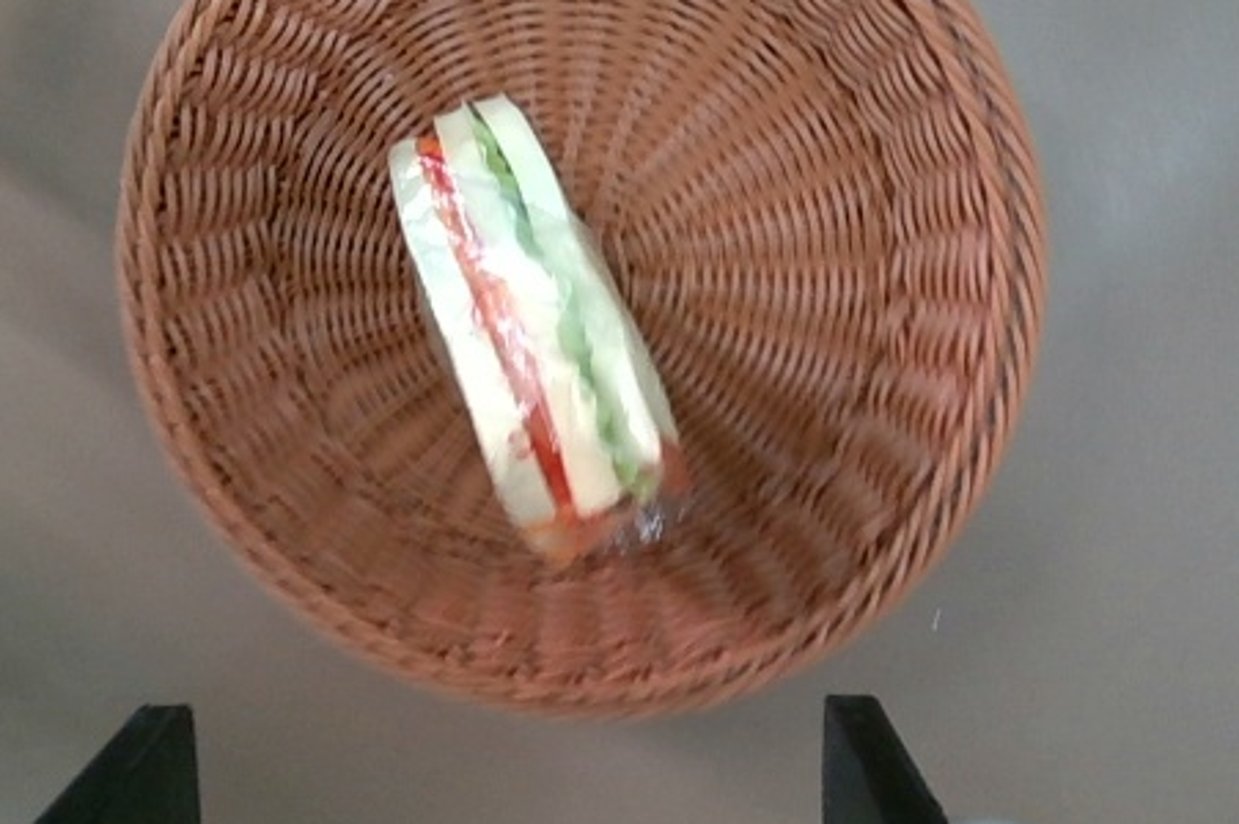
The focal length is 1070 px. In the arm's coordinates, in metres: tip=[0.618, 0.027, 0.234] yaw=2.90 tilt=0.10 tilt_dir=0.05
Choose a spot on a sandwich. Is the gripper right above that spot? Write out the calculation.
Sandwich: at (534, 339)
Spot straight below the gripper: (595, 381)
Gap right in the picture ~ -0.020 m
Gap up in the picture ~ 0.014 m
Picture right, in the arm's axes = (cos(yaw), sin(yaw)) = (cos(2.90), sin(2.90)) = (-0.971, 0.239)
Picture up, in the arm's axes = (-sin(yaw), cos(yaw)) = (-0.239, -0.971)
Move = gap right * picture right + gap up * picture up = -0.020 * (-0.971, 0.239) + 0.014 * (-0.239, -0.971) = (0.016, -0.018) m
Target = tip + move = (0.618, 0.027) + (0.016, -0.018) = (0.634, 0.009) m
Distance to move = sqrt(0.016**2 + (-0.018)**2) = 0.024 m
Lined up (within 0.02 m)? 0.024 >= 0.02, so no
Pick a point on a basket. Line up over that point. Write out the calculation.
Basket: at (853, 201)
Spot straight below the gripper: (595, 381)
Gap right in the picture ~ 0.084 m
Gap up in the picture ~ 0.052 m
Picture right, in the arm's axes = (cos(yaw), sin(yaw)) = (cos(2.90), sin(2.90)) = (-0.971, 0.239)
Picture up, in the arm's axes = (-sin(yaw), cos(yaw)) = (-0.239, -0.971)
Move = gap right * picture right + gap up * picture up = 0.084 * (-0.971, 0.239) + 0.052 * (-0.239, -0.971) = (-0.094, -0.030) m
Target = tip + move = (0.618, 0.027) + (-0.094, -0.030) = (0.524, -0.003) m
Distance to move = sqrt((-0.094)**2 + (-0.030)**2) = 0.099 m
Lined up already (within 0.02 m)? 0.099 >= 0.02, so no
